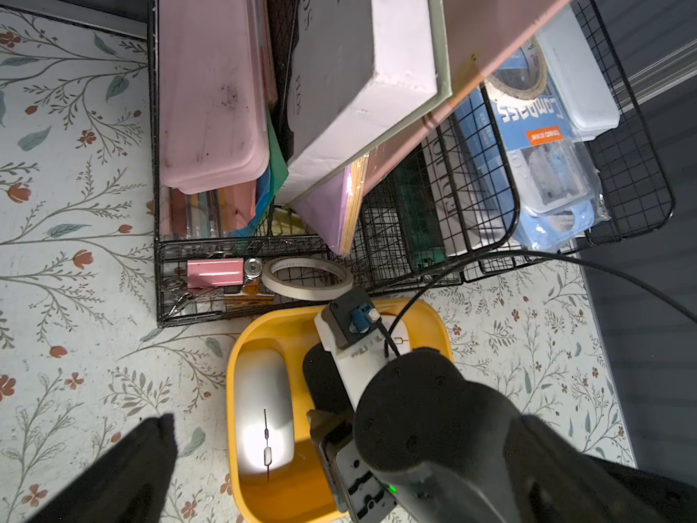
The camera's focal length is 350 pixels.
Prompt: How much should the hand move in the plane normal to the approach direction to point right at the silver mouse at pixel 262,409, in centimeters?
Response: left by 6.5, then down by 19.1

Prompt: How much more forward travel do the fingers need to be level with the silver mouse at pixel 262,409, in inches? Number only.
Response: 6.2

